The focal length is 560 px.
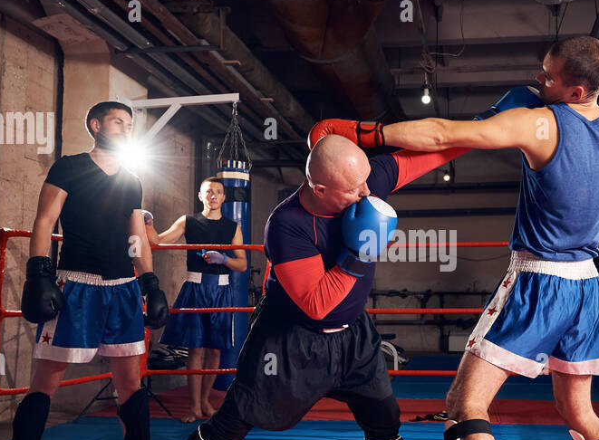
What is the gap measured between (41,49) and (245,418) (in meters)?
4.94

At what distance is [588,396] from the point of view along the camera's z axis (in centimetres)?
175

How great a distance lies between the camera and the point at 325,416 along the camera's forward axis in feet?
14.5

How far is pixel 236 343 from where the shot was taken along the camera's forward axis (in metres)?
6.67

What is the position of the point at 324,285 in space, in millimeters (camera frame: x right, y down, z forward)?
(76, 183, 1522)

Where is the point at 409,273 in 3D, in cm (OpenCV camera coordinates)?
(241, 119, 1187)

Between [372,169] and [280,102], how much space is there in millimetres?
5493

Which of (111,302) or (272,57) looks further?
(272,57)

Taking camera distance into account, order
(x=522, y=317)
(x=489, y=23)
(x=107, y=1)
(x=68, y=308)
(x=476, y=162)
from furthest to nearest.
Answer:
(x=476, y=162), (x=489, y=23), (x=107, y=1), (x=68, y=308), (x=522, y=317)

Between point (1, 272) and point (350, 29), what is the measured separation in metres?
3.37

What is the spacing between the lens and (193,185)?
813cm

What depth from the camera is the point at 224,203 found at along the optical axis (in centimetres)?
594

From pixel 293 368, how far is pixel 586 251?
1.04 meters

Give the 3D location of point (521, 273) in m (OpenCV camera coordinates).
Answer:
(0.73, 0.18, 1.73)

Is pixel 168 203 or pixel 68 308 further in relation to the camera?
pixel 168 203

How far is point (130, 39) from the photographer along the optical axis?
205 inches

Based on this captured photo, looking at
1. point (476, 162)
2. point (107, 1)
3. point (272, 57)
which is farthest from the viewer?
point (476, 162)

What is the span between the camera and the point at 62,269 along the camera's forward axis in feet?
9.08

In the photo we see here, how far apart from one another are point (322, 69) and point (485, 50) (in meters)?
2.85

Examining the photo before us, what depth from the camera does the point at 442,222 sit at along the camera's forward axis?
462 inches

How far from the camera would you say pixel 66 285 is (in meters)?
2.72

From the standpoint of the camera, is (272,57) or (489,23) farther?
(272,57)

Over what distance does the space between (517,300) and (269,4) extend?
3813mm
